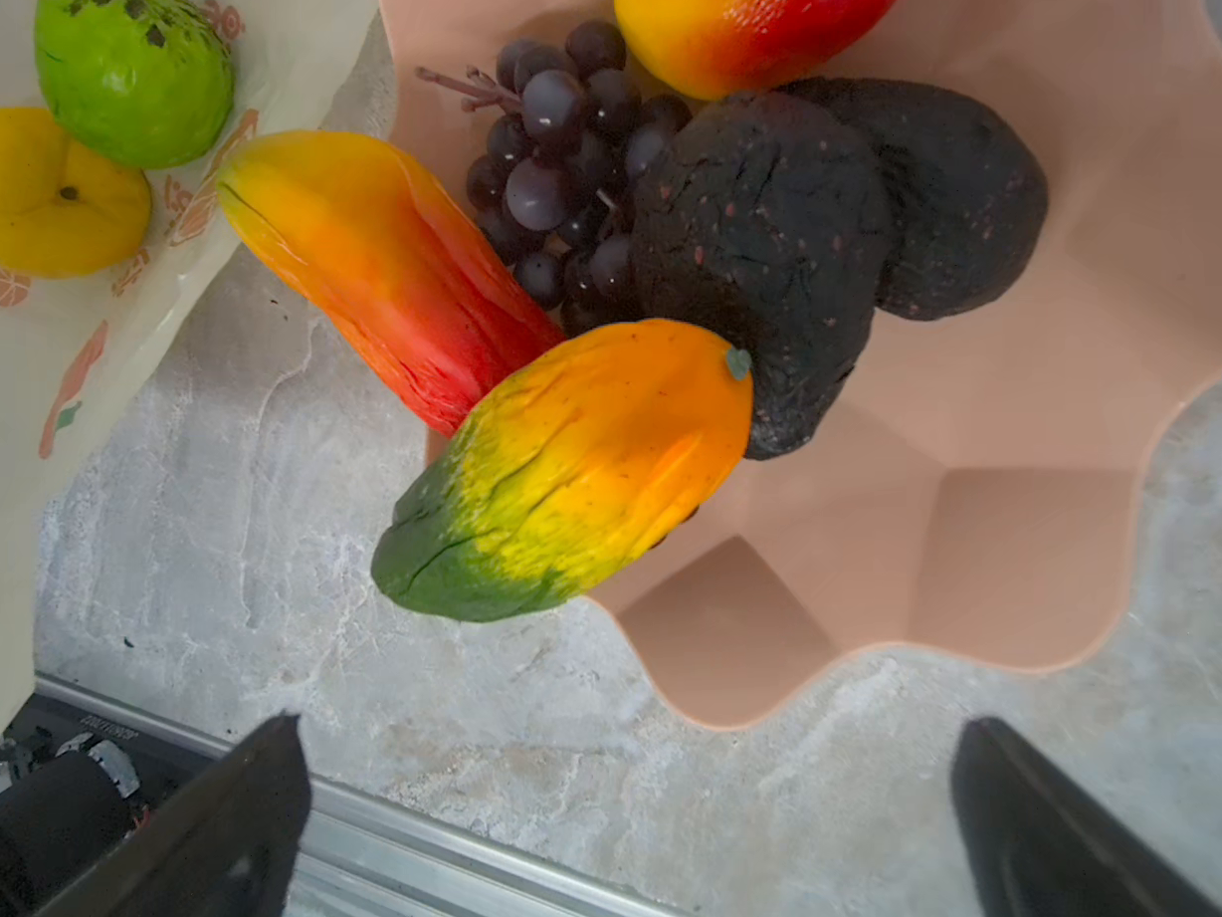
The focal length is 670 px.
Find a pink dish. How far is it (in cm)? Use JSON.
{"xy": [1073, 449], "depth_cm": 17.4}
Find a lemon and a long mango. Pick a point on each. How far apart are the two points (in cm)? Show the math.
Lemon: pixel (38, 190), depth ≈ 28.3 cm
Long mango: pixel (391, 272), depth ≈ 17.3 cm
Difference in the image plane ≈ 19.5 cm
Depth difference = 28.3 − 17.3 = 11.0 cm
Total distance = √(difference in the image plane² + depth difference²) = √(19.5² + 11.0²) = 22.4 cm
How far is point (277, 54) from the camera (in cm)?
28.3
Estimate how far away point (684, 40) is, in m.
0.18
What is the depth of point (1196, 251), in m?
0.15
